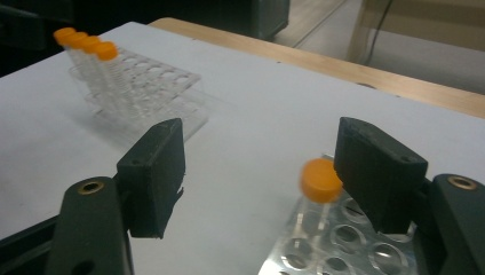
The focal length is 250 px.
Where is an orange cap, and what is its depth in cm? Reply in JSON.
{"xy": [320, 183], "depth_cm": 12.0}
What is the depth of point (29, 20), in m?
0.173
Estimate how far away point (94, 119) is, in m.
0.356
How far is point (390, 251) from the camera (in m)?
0.150
